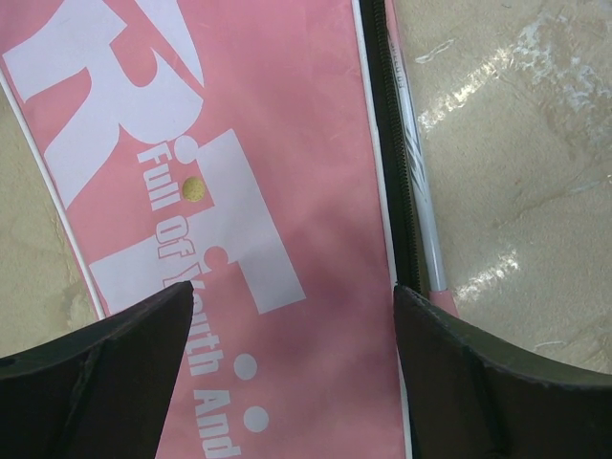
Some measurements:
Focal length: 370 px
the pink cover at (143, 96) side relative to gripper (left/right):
left
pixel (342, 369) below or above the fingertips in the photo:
below
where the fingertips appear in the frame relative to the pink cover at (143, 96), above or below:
below
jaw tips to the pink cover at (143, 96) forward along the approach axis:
8.1 centimeters
